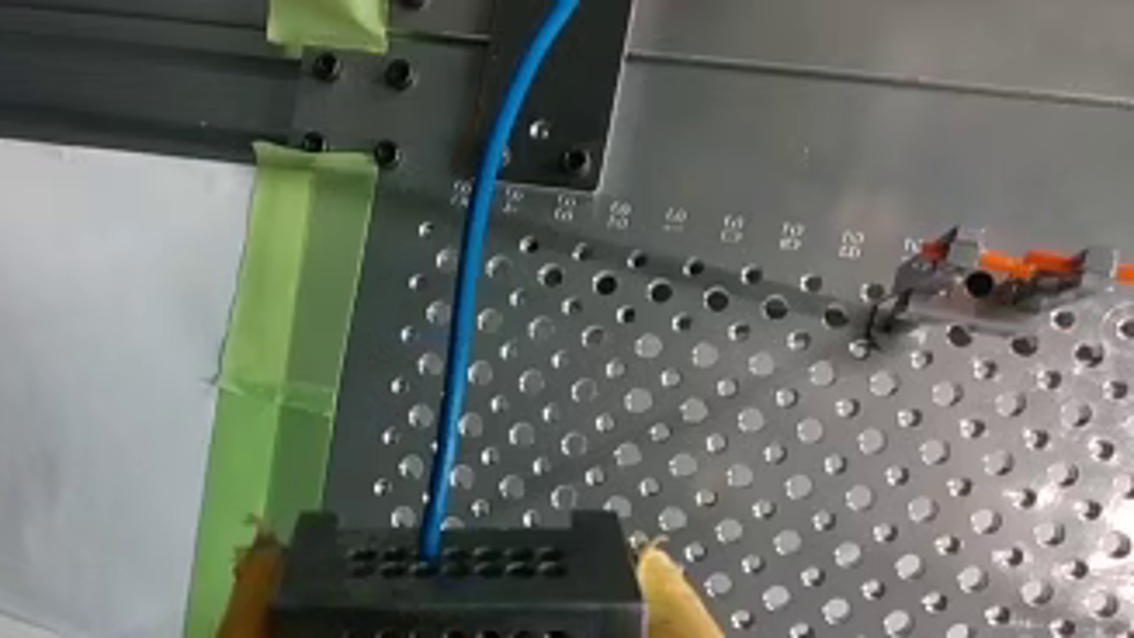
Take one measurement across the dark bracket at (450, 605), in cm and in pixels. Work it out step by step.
Real size ≈ 4.1 cm
Opposite edges: (275, 605), (643, 605)
Size in pixels = 643 - 275 = 368 px
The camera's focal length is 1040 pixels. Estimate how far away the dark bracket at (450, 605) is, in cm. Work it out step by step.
Depth = focal length × real size / size in pixels = 1040 × 4.1 / 368 = 11.6 cm
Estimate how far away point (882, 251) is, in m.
0.359
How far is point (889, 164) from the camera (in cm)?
35.7
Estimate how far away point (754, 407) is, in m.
0.371
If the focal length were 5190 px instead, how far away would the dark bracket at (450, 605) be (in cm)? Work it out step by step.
Depth = focal length × real size / size in pixels = 5190 × 4.1 / 368 = 57.8 cm
